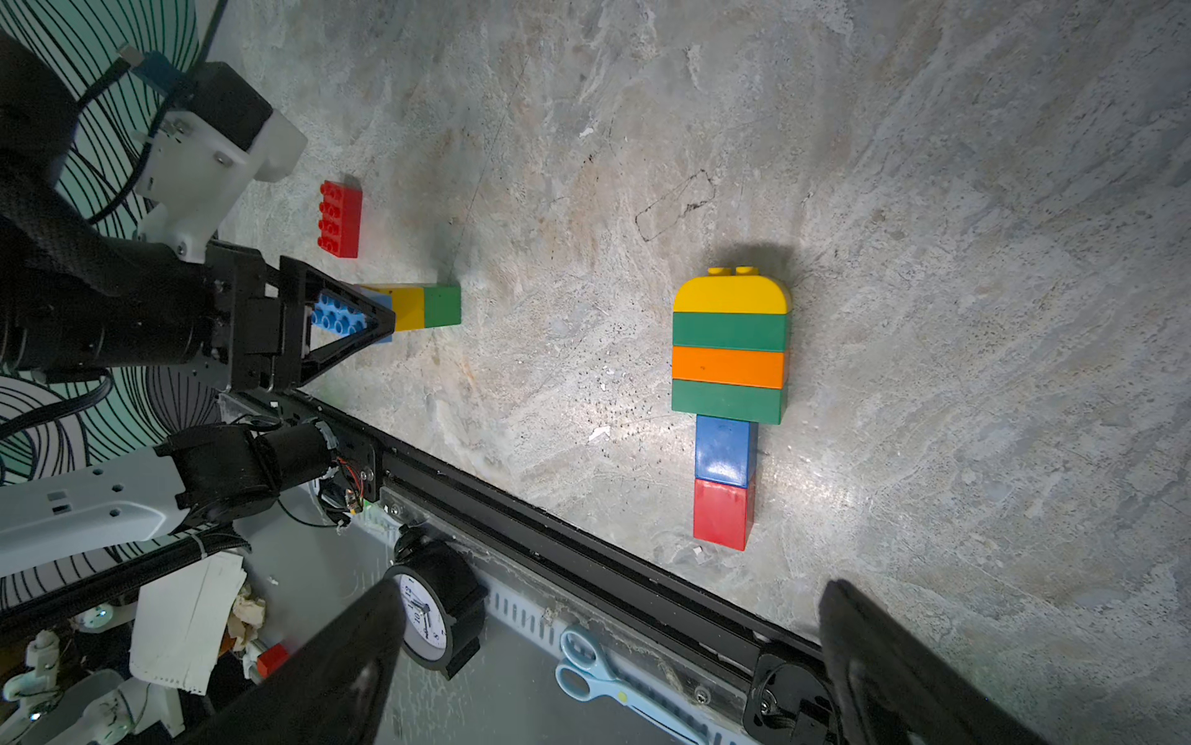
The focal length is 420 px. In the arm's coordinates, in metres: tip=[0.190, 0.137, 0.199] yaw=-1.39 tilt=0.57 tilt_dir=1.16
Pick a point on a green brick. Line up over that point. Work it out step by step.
Green brick: pixel (713, 399)
Going straight down, the gripper lands at: (744, 421)
Offset right in the picture ≈ -0.018 m
Offset up in the picture ≈ 0.009 m
Picture right, in the arm's axes = (cos(yaw), sin(yaw)) = (cos(-1.39), sin(-1.39)) = (0.180, -0.984)
Picture up, in the arm's axes = (-sin(yaw), cos(yaw)) = (0.984, 0.180)
Move = offset right × picture right + offset up × picture up = -0.018 × (0.180, -0.984) + 0.009 × (0.984, 0.180) = (0.006, 0.019) m
New position = tip + move = (0.190, 0.137) + (0.006, 0.019) = (0.196, 0.156) m
Distance to move = √(0.006² + 0.019²) = 0.01992 m
Lined up to begin with (within 0.02 m)? 0.01992 < 0.02, so yes
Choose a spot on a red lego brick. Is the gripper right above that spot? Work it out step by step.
Red lego brick: pixel (721, 503)
Going straight down, the gripper lands at: (744, 421)
Offset right in the picture ≈ -0.011 m
Offset up in the picture ≈ -0.050 m
Picture right, in the arm's axes = (cos(yaw), sin(yaw)) = (cos(-1.39), sin(-1.39)) = (0.180, -0.984)
Picture up, in the arm's axes = (-sin(yaw), cos(yaw)) = (0.984, 0.180)
Move = offset right × picture right + offset up × picture up = -0.011 × (0.180, -0.984) + (-0.050) × (0.984, 0.180) = (-0.051, 0.002) m
New position = tip + move = (0.190, 0.137) + (-0.051, 0.002) = (0.139, 0.139) m
Distance to move = √((-0.051)² + 0.002²) = 0.051 m
Lined up (within 0.02 m)? 0.051 ≥ 0.02, so no
